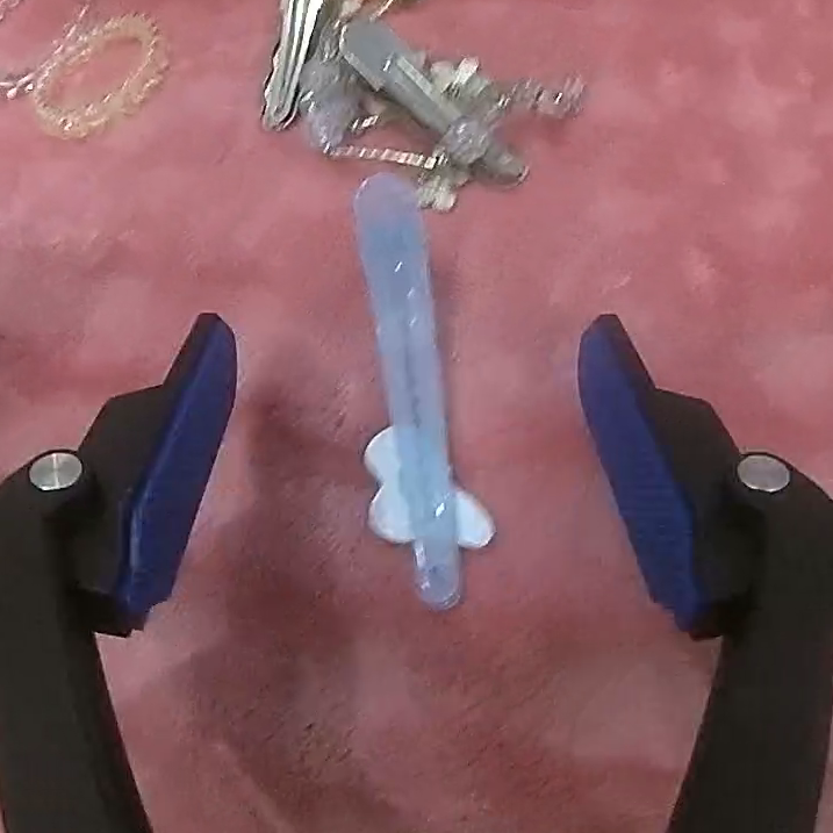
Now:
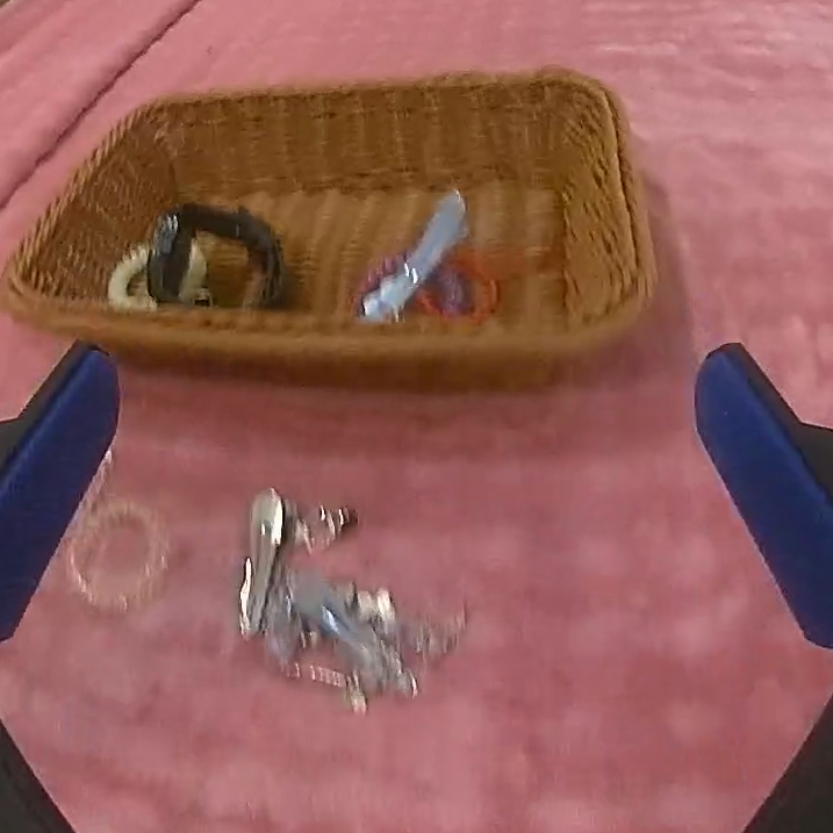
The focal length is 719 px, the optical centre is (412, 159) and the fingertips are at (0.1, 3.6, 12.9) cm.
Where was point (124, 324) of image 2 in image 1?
out of view
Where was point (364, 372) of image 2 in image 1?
out of view
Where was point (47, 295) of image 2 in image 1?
out of view
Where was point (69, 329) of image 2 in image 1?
out of view
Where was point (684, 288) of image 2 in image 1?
out of view
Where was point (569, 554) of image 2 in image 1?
[705, 20]
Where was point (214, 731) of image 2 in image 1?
[221, 256]
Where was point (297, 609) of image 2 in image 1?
[351, 66]
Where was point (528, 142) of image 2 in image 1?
out of view
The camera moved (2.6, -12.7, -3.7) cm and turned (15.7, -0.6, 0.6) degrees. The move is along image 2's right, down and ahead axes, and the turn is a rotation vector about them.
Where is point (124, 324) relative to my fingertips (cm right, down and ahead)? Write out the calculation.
Same point in image 1: out of view, so can't triangulate
Estimated depth ≈ 26.7 cm
Right of the camera ≈ -11.6 cm
Down from the camera ≈ 6.6 cm
From the fingertips = (right, down, depth) − fingertips = (-11.6, 6.6, 26.7) − (0.1, 3.6, 12.9) = (-11.7, 3.0, 13.8) cm
Would closing now pinch that exact spot? no
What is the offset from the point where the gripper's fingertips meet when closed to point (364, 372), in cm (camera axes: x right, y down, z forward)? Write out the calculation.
Same point in image 1: out of view, so can't triangulate
Estimated depth ≈ 28.4 cm
Right of the camera ≈ -2.0 cm
Down from the camera ≈ 8.7 cm
From the fingertips = (right, down, depth) − fingertips = (-2.0, 8.7, 28.4) − (0.1, 3.6, 12.9) = (-2.1, 5.1, 15.5) cm
Would closing now pinch that exact spot? no
